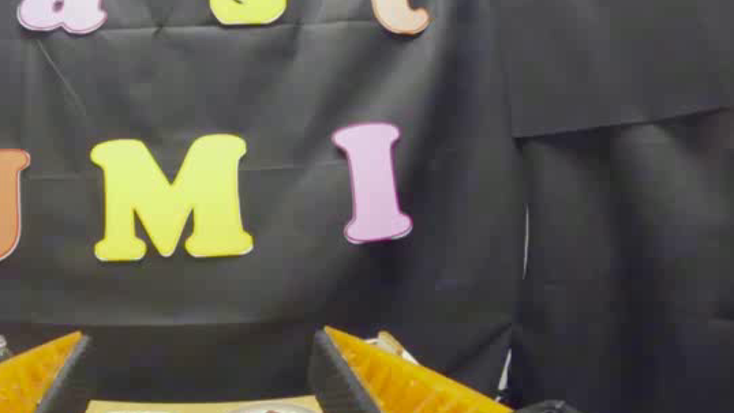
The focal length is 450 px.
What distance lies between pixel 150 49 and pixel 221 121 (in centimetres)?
28.1

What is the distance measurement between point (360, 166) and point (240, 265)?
392 millimetres

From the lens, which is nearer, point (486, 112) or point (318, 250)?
point (318, 250)

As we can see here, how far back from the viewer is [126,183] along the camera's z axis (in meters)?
0.885

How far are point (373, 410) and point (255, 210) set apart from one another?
0.928 meters

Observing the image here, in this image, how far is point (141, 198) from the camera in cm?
89.7

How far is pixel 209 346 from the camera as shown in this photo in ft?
3.022

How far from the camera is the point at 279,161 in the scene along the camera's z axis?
1025 mm

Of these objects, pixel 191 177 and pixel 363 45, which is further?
pixel 363 45

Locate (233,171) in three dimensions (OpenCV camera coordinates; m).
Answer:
(-0.308, -0.093, 0.986)

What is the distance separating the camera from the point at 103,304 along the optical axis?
2.749ft

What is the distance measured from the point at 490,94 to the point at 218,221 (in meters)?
0.873

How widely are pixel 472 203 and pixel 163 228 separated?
2.630 ft

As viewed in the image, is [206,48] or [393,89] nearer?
[206,48]

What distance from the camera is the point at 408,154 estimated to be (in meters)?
1.129

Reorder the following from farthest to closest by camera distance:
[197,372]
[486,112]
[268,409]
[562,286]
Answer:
[486,112] > [562,286] > [197,372] > [268,409]

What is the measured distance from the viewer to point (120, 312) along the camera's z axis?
85.2 cm

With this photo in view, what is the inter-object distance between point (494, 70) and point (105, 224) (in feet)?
3.903

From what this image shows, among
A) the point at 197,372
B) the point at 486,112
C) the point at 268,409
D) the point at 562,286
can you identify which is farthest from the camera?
the point at 486,112

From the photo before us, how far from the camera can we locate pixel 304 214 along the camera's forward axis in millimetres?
1026

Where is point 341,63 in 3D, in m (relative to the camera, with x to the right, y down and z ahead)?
(-0.048, -0.418, 1.098)

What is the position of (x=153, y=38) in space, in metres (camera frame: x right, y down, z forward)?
(-0.507, -0.480, 0.924)

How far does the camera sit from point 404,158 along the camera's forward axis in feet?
3.688
